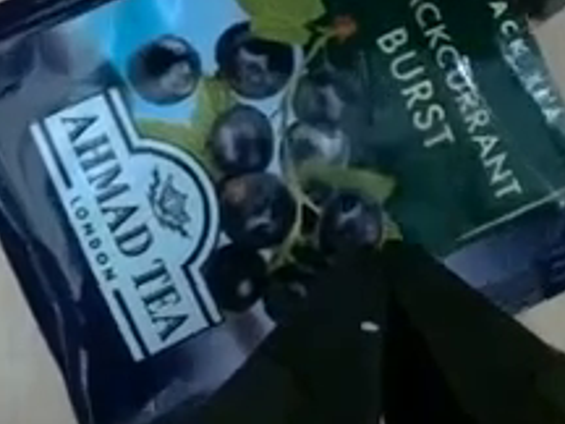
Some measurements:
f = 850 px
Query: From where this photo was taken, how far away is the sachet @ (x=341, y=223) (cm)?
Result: 11.5 cm
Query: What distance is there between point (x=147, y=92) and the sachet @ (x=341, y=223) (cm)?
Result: 3.2 cm
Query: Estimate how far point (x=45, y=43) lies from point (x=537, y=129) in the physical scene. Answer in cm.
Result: 7.0 cm
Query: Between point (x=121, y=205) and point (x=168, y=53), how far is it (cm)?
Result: 2.2 cm
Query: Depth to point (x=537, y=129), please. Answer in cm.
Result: 11.8 cm
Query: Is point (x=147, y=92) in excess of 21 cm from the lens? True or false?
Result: false
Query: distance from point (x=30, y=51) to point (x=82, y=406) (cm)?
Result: 4.9 cm
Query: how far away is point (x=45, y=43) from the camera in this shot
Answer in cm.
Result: 11.7 cm
